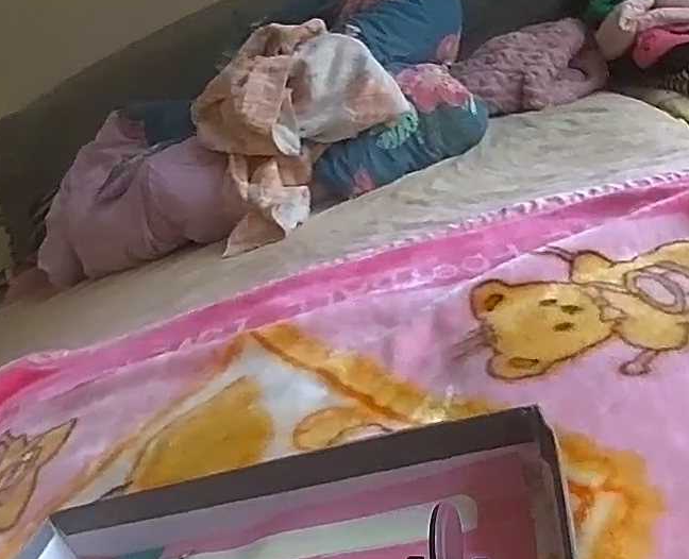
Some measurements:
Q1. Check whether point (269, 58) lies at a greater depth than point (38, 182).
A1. No.

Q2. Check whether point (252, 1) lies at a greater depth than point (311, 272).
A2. Yes.

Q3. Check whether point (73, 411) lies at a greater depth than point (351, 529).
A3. Yes.

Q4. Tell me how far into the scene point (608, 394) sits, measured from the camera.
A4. 32.6 cm.

